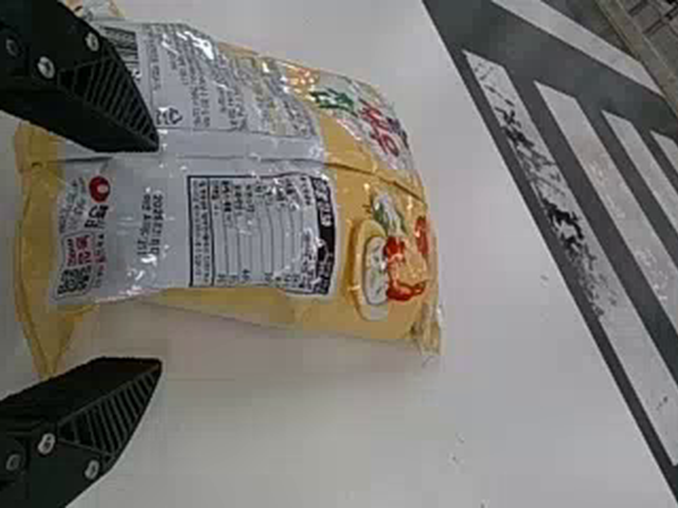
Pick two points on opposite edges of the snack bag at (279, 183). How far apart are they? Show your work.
Physical span ≈ 19.9 cm
Opposite edges: (23, 199), (419, 175)
Span in pixels = √((419 - 23)² + (199 - 175)²) = 397 px
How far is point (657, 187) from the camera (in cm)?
339.9
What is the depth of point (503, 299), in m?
0.372
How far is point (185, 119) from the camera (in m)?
0.191
